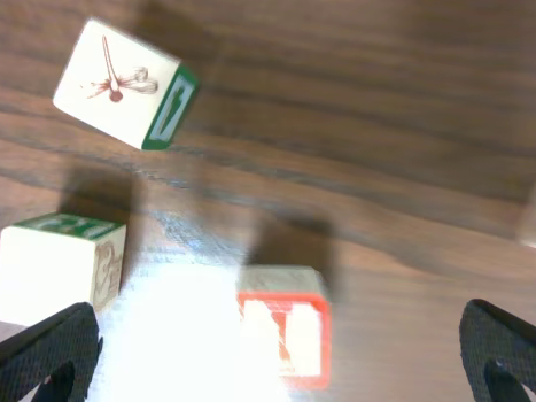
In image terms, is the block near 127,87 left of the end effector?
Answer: Yes.
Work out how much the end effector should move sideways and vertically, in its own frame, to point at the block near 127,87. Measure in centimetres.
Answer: 4.5 centimetres to the left, then 5.3 centimetres up.
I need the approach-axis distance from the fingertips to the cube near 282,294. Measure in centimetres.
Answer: 2.4 centimetres.
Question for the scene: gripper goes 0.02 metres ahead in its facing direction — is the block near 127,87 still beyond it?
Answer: Yes.
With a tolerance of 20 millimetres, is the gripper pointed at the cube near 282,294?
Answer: Yes.
